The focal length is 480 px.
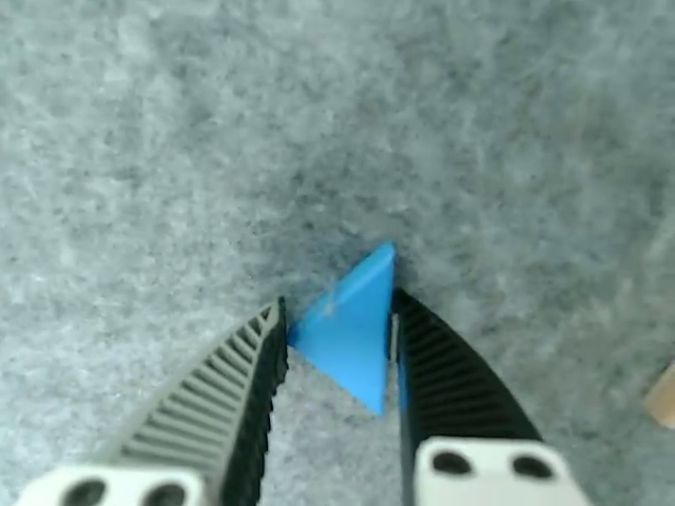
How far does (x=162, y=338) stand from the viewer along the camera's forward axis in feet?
0.403

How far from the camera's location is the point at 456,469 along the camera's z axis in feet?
0.249

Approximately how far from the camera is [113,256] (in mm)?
113

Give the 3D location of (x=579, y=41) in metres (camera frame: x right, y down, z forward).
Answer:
(0.050, -0.044, 0.098)

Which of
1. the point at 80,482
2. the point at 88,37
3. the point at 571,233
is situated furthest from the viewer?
the point at 571,233

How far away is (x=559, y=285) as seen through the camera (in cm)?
12.1

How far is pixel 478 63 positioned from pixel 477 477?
0.078 m

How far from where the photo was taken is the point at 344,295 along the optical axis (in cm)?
11.3

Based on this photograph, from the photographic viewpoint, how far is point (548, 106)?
0.337ft

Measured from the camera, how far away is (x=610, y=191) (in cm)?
11.1

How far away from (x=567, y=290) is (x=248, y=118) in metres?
0.089

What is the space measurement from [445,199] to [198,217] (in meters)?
0.057

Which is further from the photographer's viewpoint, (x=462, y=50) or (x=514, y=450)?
(x=462, y=50)

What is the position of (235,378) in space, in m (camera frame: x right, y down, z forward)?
(-0.020, 0.025, 0.096)

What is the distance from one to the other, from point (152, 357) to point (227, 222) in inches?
1.73

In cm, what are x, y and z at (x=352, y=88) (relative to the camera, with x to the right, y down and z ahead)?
(0.4, -3.5, 9.9)

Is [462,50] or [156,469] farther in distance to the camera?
[462,50]

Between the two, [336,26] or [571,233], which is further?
[571,233]

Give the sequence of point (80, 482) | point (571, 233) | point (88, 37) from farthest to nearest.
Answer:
1. point (571, 233)
2. point (88, 37)
3. point (80, 482)

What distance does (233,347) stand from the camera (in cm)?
10.6

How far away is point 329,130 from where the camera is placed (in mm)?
103

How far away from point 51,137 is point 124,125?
1.6 cm

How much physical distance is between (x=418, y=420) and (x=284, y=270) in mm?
48
